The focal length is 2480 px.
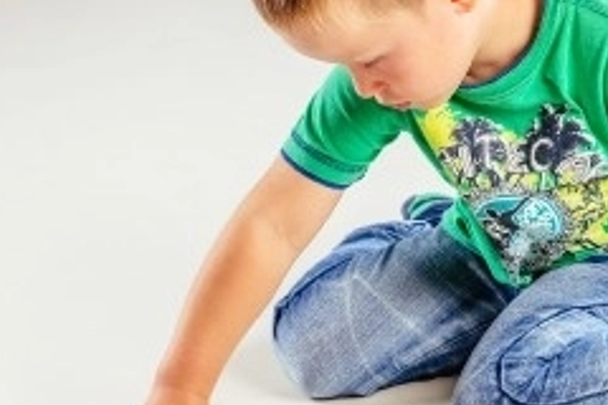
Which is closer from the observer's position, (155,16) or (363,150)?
(363,150)

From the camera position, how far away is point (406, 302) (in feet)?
8.93

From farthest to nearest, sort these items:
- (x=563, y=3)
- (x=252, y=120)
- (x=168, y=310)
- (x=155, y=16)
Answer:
1. (x=155, y=16)
2. (x=252, y=120)
3. (x=168, y=310)
4. (x=563, y=3)

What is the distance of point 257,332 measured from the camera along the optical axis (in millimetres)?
2932

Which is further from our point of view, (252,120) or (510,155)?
(252,120)

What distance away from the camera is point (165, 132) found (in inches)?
146

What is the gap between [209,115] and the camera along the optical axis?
376cm

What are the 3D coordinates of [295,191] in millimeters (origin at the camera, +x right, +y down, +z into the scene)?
(-9, -12, 2597)

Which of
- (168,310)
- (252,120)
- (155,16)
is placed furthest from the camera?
(155,16)

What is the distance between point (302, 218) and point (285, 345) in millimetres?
224

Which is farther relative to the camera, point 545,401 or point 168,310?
point 168,310

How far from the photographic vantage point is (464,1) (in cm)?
235

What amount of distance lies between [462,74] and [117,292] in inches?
33.6

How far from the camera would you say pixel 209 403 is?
105 inches

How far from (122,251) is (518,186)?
84cm

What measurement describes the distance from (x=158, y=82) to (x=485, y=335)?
4.82ft

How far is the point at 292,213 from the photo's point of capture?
8.52 ft

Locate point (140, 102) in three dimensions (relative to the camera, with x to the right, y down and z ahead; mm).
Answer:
(-253, -155, 3876)

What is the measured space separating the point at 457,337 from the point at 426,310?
5 cm

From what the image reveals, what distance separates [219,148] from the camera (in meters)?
3.60

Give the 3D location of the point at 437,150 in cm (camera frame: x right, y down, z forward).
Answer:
(14, -5, 255)

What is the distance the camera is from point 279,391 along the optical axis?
276 cm

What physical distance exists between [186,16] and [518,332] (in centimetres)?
195
